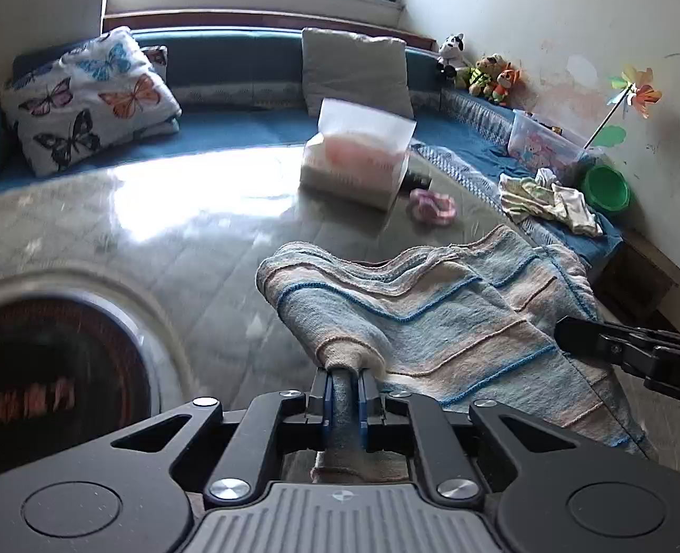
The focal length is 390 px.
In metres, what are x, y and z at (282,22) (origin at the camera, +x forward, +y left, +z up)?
(1.862, 0.328, 1.438)

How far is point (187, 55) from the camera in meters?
1.421

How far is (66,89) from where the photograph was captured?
3.324 ft

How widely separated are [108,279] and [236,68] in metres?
1.606

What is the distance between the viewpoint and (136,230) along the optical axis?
0.361 metres

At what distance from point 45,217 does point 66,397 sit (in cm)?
24.7

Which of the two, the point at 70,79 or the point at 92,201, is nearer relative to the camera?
the point at 92,201

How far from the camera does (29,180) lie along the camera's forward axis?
0.936m

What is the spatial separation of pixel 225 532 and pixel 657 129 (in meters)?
1.947

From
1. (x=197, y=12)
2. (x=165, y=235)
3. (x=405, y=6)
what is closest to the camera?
(x=165, y=235)

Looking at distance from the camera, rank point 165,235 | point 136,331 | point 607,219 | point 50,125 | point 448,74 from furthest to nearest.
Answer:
point 448,74, point 607,219, point 50,125, point 165,235, point 136,331

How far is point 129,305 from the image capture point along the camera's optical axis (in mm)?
289

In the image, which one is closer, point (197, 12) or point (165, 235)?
point (165, 235)

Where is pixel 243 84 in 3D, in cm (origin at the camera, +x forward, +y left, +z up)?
(162.8, 44.9, 89.6)

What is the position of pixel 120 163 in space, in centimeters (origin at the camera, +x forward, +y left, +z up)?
(110.3, 72.1, 37.2)

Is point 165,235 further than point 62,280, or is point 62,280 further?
point 165,235

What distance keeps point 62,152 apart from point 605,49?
232.3 cm

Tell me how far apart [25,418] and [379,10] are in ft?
9.959

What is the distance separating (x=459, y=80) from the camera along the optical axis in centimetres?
202.8

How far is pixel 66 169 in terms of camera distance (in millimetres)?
1025

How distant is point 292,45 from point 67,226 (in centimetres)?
165.2

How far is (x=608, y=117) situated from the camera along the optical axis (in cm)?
132.1

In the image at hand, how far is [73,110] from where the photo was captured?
102.5 centimetres
